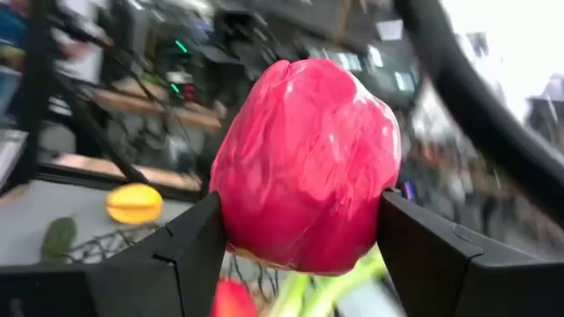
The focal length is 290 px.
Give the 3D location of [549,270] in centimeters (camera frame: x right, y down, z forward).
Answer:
(4.2, 1.8, 4.4)

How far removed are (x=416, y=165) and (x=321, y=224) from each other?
3.991 metres

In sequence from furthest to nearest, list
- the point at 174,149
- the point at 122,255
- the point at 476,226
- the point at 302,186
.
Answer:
the point at 476,226, the point at 174,149, the point at 302,186, the point at 122,255

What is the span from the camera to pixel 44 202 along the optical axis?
0.508 meters

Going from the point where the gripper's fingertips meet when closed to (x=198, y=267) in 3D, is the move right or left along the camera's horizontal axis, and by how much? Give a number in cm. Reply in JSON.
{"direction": "left", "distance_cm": 3.1}

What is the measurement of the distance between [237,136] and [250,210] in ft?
0.084

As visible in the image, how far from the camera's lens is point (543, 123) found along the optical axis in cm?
346.7

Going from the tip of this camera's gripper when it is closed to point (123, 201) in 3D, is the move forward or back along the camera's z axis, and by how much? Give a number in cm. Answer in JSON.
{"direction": "forward", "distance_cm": 40.1}

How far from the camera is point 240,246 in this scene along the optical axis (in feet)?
0.314

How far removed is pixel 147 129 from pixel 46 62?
7.152ft

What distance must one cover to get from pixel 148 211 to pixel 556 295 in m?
0.578

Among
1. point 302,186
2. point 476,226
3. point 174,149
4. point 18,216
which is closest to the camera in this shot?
point 302,186

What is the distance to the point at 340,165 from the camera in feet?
0.299

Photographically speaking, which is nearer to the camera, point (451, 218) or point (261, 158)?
point (261, 158)

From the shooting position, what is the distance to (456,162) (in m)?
3.264

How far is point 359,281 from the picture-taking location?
0.331 metres

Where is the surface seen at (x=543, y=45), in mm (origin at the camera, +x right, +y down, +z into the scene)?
(3157, -1318, 3396)

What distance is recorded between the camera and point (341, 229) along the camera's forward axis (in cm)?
9.1

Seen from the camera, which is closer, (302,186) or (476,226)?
(302,186)

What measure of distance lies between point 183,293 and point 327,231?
0.046 meters

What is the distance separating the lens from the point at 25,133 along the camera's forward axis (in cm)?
52.0

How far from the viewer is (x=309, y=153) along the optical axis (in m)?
0.090

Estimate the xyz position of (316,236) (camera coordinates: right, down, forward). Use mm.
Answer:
(12, 26, 92)

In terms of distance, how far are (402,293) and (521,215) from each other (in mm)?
4069

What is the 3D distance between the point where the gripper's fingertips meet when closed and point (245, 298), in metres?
0.292

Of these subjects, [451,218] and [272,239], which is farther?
[451,218]

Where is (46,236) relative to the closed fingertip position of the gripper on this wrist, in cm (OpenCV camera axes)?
(-34.8, 9.9, 29.9)
